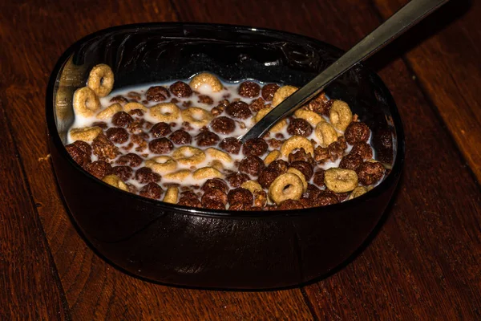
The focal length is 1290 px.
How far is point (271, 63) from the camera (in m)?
0.589
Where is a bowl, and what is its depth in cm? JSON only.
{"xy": [217, 230], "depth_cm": 48.1}
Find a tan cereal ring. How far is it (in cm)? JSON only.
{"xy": [285, 188], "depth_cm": 52.6}
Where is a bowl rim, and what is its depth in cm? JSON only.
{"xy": [226, 213], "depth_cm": 47.4}
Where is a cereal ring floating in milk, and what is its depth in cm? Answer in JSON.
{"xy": [341, 180], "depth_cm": 53.2}
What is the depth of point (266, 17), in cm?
64.9
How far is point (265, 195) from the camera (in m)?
0.526
